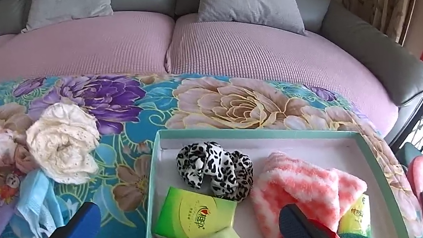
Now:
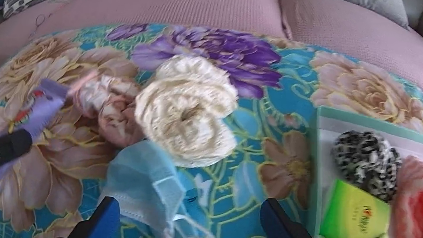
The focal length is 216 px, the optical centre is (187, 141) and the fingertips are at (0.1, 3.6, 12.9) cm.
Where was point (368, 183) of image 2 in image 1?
[211, 186]
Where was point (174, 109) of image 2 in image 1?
[52, 144]
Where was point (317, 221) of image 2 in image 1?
[147, 223]
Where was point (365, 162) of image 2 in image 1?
[192, 169]
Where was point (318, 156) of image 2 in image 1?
[150, 172]
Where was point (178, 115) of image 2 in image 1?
[54, 148]
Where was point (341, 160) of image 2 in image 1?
[181, 171]
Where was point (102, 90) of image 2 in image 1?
[8, 142]
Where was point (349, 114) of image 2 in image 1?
[196, 131]
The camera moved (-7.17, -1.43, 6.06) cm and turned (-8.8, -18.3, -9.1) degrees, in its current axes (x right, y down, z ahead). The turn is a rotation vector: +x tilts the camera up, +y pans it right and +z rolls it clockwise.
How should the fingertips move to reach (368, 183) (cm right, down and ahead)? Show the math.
Match in image 1: (211, 186)
Lens distortion: too large to triangulate
Depth ≈ 12.9 cm
Right of the camera ≈ 14.9 cm
Down from the camera ≈ 3.5 cm
From the fingertips = (right, down, depth) − fingertips = (14.9, 3.5, 12.9) − (0.1, 3.6, 12.9) = (14.8, -0.1, 0.0) cm
Would the fingertips close on that exact spot? no
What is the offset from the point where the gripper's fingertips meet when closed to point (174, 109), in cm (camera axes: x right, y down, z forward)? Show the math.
Match in image 1: (52, 144)
Lens distortion: too large to triangulate
Depth ≈ 17.1 cm
Right of the camera = (x − centre x) × depth / focal length = (174 − 187) × 17.1 / 216 = -1.0 cm
Down from the camera = (y − centre y) × depth / focal length = (109 − 141) × 17.1 / 216 = -2.5 cm
From the fingertips = (right, down, depth) − fingertips = (-1.0, -2.5, 17.1) − (0.1, 3.6, 12.9) = (-1.1, -6.1, 4.2) cm
Would the fingertips close on that exact spot? no
